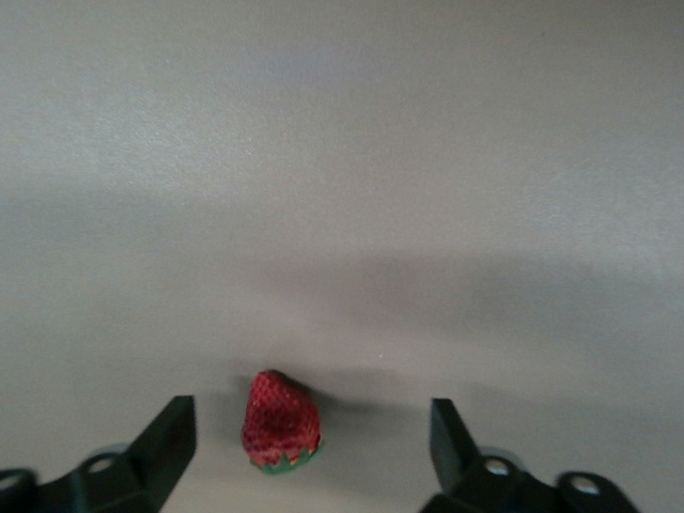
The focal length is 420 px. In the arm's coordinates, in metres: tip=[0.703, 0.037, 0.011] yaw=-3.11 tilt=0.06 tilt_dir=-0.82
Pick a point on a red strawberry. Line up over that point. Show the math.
Red strawberry: pixel (281, 428)
Where the gripper would land: (318, 404)
Error right in the picture ≈ -0.013 m
Error up in the picture ≈ -0.006 m
Picture right, in the arm's axes = (cos(yaw), sin(yaw)) = (cos(-3.11), sin(-3.11)) = (-1.000, -0.032)
Picture up, in the arm's axes = (-sin(yaw), cos(yaw)) = (0.032, -1.000)
Move = error right * picture right + error up * picture up = -0.013 * (-1.000, -0.032) + (-0.006) * (0.032, -1.000) = (0.013, 0.006) m
Goal = tip + move = (0.703, 0.037) + (0.013, 0.006) = (0.716, 0.043) m
Distance to move = sqrt(0.013^2 + 0.006^2) = 0.014 m
Lined up before moving (within 0.02 m)? 0.014 < 0.02, so yes
